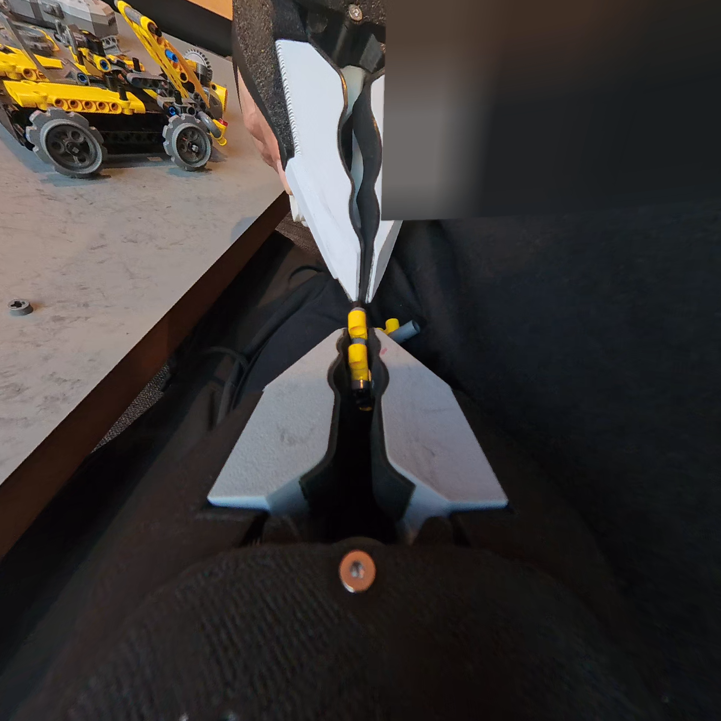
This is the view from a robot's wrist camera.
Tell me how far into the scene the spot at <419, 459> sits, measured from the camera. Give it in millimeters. Roughly 73 millimeters
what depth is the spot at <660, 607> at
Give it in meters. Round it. Roughly 0.08 meters
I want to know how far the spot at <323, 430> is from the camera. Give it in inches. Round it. Roughly 3 inches
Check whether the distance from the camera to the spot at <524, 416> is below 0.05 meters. No
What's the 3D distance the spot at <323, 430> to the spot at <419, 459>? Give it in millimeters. Roughly 26 millimeters
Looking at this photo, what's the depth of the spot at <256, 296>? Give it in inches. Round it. Roughly 12 inches
